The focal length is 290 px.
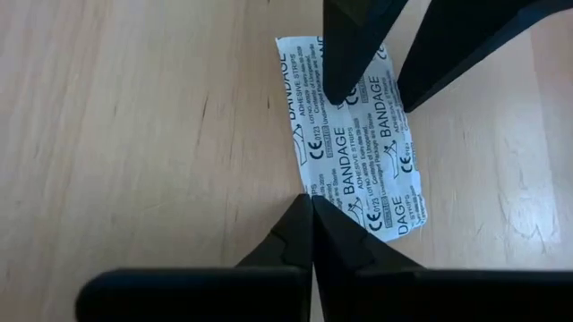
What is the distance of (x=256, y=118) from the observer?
103mm

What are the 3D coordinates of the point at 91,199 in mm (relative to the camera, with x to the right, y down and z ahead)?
(-56, 11, 83)

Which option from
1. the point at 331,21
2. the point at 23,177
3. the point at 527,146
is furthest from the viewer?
the point at 527,146

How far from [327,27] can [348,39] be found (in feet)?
0.04

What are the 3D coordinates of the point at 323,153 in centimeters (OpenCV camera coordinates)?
(1.5, -0.2, 10.9)

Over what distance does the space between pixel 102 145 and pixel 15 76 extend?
0.094ft

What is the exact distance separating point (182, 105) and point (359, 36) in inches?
2.43

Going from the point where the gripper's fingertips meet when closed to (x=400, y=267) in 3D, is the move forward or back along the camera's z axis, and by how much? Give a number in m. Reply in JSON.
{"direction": "back", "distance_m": 0.050}

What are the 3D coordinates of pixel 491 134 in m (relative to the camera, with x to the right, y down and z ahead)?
(0.102, -0.012, 0.143)

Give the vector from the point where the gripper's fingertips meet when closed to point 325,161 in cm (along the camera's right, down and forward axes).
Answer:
(0.5, -1.8, 0.0)

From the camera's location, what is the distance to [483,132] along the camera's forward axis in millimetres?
141

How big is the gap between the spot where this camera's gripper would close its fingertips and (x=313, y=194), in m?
0.007

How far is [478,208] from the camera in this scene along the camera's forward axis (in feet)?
0.43

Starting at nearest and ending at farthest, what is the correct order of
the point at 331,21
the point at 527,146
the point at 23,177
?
1. the point at 23,177
2. the point at 331,21
3. the point at 527,146

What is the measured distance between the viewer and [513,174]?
0.469 feet

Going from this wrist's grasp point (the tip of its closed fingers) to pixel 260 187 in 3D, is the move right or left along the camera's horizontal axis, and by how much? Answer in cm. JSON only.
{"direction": "left", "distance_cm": 1.9}

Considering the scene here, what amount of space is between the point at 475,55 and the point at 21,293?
0.15m

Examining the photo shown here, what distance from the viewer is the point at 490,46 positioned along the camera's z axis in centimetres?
9.6

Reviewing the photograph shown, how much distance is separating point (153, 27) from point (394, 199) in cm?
10.8

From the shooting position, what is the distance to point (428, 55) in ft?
0.37

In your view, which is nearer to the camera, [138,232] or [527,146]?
[138,232]

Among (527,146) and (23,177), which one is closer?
(23,177)

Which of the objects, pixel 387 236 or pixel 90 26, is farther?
pixel 387 236

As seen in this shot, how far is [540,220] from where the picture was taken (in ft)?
0.47

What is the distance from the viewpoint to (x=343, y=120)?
0.12 meters

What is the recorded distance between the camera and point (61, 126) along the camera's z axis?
83 millimetres
